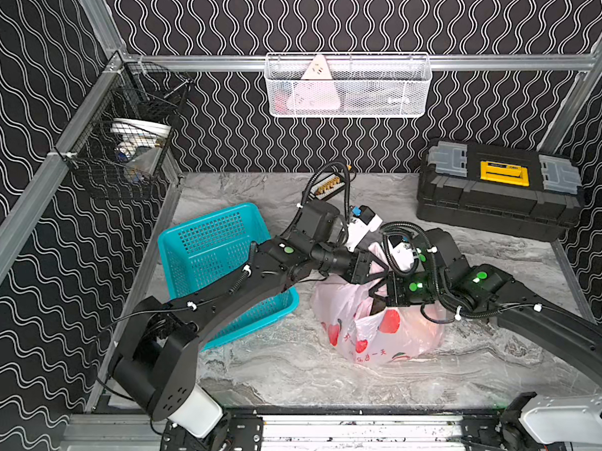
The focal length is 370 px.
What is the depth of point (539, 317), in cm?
51.8
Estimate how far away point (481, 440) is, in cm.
75.0
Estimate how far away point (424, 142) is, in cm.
117.6
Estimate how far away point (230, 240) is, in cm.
105.3
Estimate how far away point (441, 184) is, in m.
0.985
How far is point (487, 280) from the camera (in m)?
0.585
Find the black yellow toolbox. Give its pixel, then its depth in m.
(546, 188), 0.955 m
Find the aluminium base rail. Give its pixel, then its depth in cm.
(316, 439), 76.9 cm
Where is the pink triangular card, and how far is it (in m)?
(305, 95), 0.889 m
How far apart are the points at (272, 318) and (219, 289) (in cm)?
32.6
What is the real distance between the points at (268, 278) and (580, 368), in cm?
46.6
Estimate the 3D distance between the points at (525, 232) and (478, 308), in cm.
55.6
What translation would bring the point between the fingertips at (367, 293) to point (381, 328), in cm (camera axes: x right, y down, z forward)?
3.0, 7.4, 0.0
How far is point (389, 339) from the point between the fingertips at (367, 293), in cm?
10.7
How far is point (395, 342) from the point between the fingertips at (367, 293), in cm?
11.4
